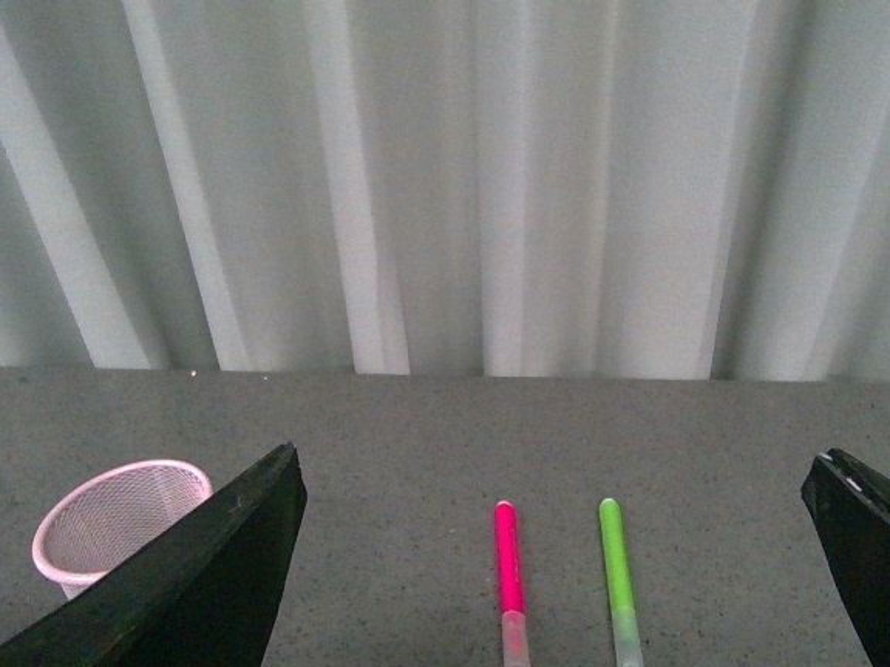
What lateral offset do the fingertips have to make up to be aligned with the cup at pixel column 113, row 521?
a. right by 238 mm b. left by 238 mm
b
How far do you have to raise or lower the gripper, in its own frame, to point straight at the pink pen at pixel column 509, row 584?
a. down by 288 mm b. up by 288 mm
a
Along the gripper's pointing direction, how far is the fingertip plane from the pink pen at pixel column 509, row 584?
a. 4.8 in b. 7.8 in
b
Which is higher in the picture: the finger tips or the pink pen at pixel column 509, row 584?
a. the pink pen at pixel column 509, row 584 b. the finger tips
b
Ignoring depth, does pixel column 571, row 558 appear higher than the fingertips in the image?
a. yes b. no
b
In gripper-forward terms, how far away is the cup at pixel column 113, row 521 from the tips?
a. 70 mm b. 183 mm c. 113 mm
b
